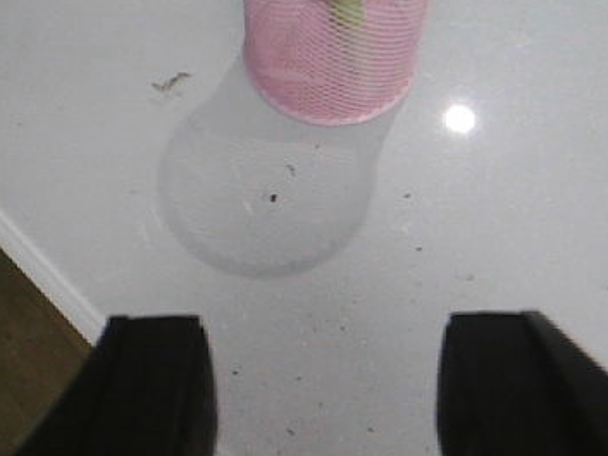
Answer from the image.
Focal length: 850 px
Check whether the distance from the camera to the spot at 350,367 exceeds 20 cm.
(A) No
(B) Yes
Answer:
(B)
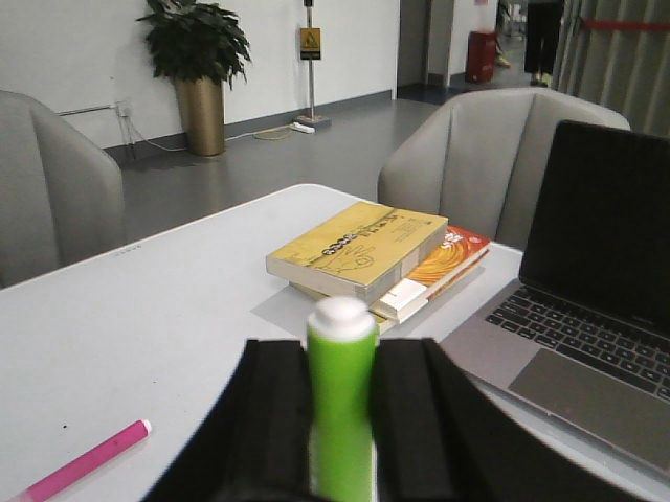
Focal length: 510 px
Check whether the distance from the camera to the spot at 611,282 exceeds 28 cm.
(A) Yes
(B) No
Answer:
(A)
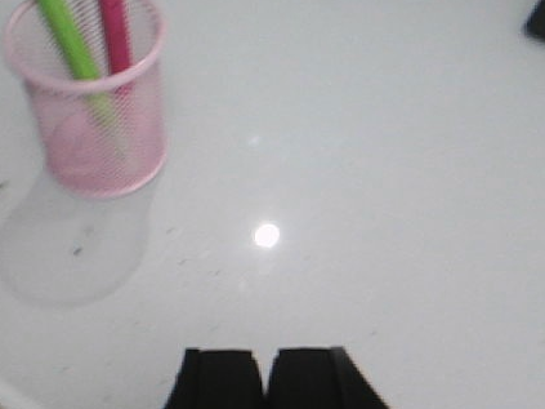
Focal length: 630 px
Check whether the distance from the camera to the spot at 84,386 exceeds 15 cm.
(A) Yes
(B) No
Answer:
(A)
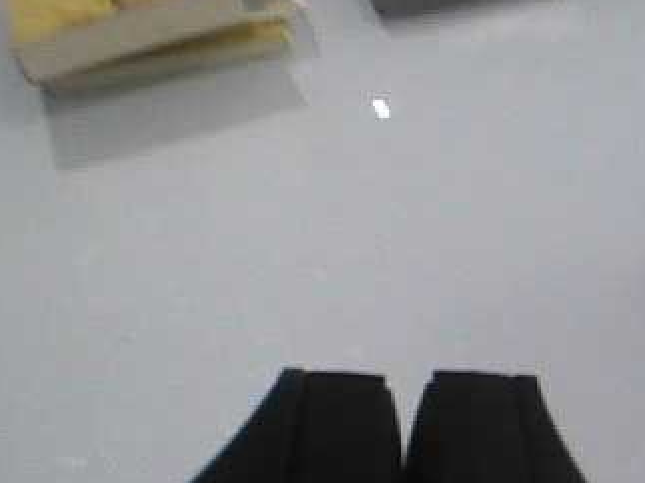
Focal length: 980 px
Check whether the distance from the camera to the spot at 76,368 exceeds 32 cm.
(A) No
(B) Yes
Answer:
(B)
